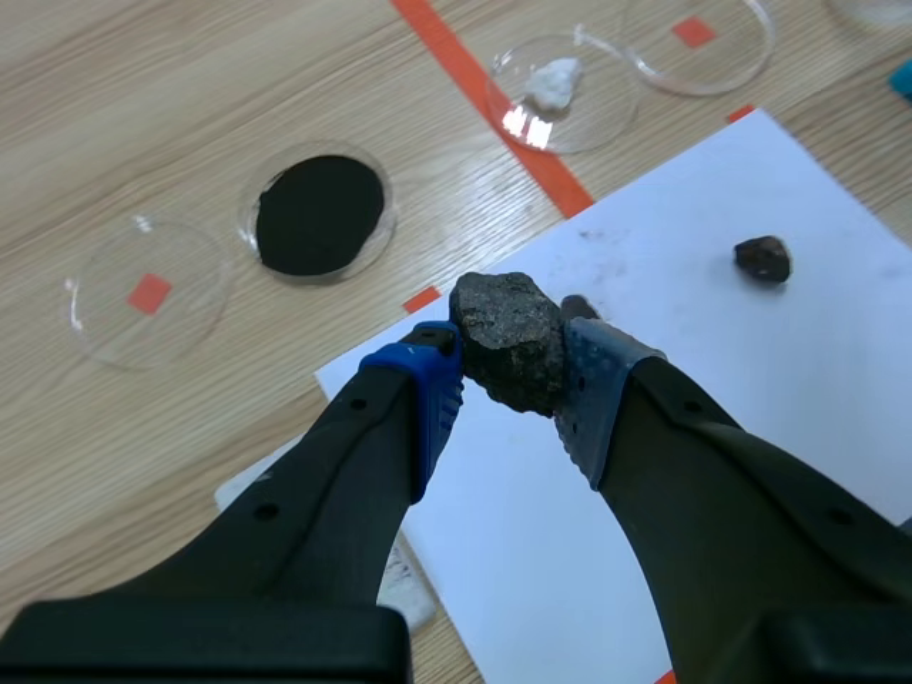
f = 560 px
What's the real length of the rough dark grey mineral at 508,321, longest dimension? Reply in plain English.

3.6 centimetres, roughly.

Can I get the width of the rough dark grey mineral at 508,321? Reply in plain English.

Something like 2.5 centimetres.

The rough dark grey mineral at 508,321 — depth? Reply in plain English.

That's 14.3 centimetres.

